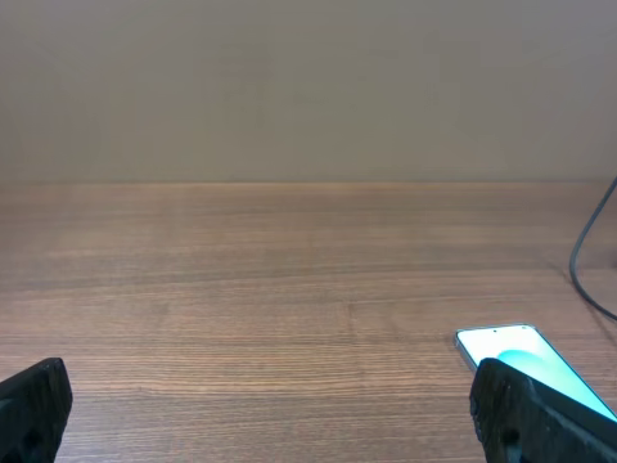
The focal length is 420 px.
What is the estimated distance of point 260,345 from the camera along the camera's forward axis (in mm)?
341

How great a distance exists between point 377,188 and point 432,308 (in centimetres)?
26.7

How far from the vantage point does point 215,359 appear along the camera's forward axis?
32.4 cm

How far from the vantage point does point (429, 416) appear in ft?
0.960

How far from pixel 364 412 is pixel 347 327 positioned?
85 millimetres

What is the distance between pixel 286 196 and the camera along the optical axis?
592 mm

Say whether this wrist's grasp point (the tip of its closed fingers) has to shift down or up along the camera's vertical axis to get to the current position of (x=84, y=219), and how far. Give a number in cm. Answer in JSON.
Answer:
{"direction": "up", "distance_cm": 5.0}

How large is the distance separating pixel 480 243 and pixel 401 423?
0.910 ft

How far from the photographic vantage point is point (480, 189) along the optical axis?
637 mm

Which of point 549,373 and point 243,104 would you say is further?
point 243,104

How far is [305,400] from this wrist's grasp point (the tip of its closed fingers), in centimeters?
22.0

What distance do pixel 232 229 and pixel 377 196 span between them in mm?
219

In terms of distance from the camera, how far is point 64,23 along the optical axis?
0.505 meters

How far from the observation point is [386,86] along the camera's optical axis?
58.6cm

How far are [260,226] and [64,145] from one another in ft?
1.080

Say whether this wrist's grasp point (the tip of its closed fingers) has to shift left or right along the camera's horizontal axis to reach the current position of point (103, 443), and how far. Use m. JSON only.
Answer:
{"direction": "left", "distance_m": 0.124}

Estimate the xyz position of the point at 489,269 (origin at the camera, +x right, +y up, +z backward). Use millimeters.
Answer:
(189, -40, -454)

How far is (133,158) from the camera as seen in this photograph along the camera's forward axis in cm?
60.4

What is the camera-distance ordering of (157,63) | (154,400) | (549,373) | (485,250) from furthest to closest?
1. (157,63)
2. (485,250)
3. (549,373)
4. (154,400)

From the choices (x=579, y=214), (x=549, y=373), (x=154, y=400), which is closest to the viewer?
(x=154, y=400)

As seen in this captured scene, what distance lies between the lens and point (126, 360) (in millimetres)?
318

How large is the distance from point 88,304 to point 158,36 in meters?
0.355

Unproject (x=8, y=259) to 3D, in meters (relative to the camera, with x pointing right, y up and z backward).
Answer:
(-0.330, -0.030, -0.430)

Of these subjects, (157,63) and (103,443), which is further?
(157,63)

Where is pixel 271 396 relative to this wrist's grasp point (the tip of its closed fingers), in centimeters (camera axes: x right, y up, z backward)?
(-1.8, -8.5, -20.3)

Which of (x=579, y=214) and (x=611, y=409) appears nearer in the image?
(x=611, y=409)

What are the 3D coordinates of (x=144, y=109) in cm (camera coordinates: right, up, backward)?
(-23.2, 17.1, -57.0)
